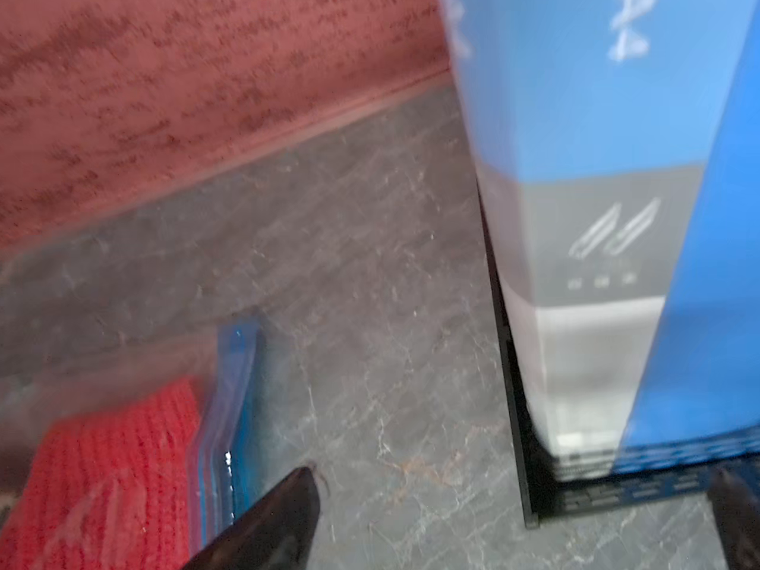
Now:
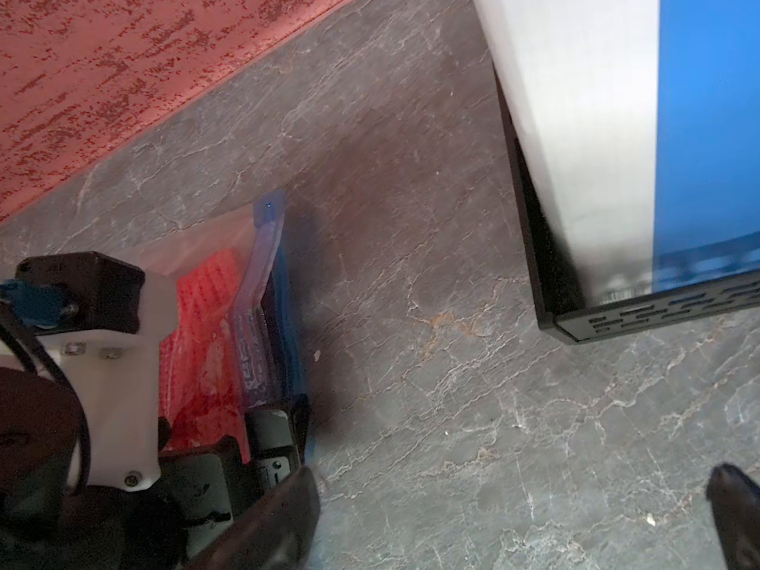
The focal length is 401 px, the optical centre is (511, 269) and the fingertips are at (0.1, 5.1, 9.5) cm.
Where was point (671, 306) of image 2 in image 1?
[633, 486]
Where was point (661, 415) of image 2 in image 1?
out of view
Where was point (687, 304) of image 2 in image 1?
[646, 485]
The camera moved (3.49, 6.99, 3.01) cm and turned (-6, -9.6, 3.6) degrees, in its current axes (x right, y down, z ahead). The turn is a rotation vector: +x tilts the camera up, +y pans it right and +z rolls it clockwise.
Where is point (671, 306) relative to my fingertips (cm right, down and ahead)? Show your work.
In image 1: (633, 486)
Lens distortion: small, but non-square pixels can throw off triangulation
Depth by eye ≈ 18.5 cm
Right of the camera = (x - centre x) × depth / focal length = (671 - 511) × 18.5 / 401 = 7.4 cm
Down from the camera = (y - centre y) × depth / focal length = (306 - 269) × 18.5 / 401 = 1.7 cm
Offset = (right, down, depth) - fingertips = (7.4, 1.7, 18.5) - (0.1, 5.1, 9.5) = (7.3, -3.4, 9.0) cm
Between the fingers? no
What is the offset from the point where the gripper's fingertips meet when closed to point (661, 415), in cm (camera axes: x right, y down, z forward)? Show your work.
In image 1: out of view, so can't triangulate
Depth by eye ≈ 22.3 cm
Right of the camera ≈ 8.4 cm
Down from the camera ≈ 7.6 cm
Offset = (right, down, depth) - fingertips = (8.4, 7.6, 22.3) - (0.1, 5.1, 9.5) = (8.3, 2.5, 12.8) cm
Between the fingers? no
